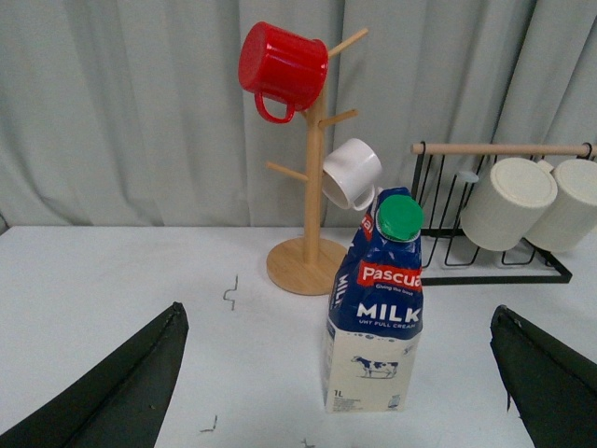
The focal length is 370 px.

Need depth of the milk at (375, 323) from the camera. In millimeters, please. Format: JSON {"result_mm": 272}
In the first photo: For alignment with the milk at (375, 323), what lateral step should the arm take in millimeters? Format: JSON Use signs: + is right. {"right_mm": 48}
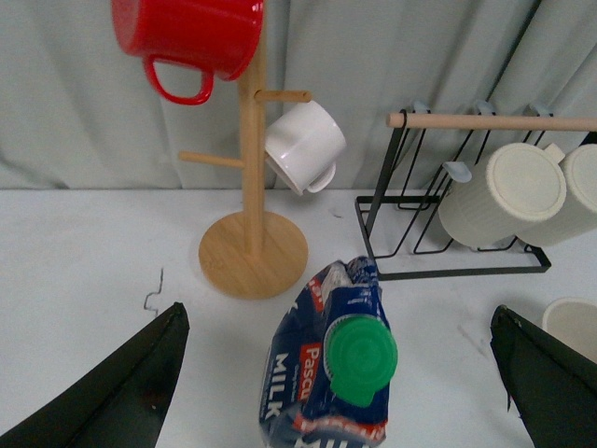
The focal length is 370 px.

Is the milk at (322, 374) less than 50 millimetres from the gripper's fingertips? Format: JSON {"result": false}
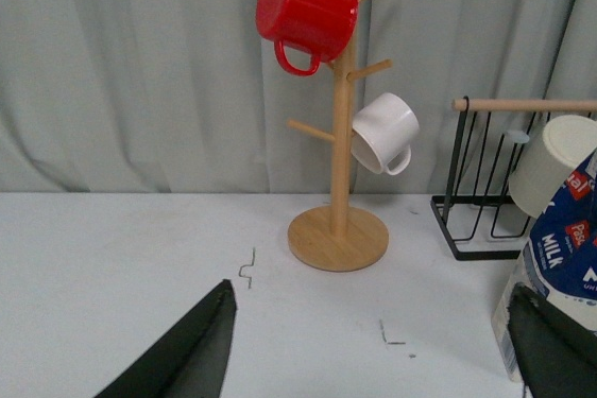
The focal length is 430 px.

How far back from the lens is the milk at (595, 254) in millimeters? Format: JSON {"result_mm": 276}
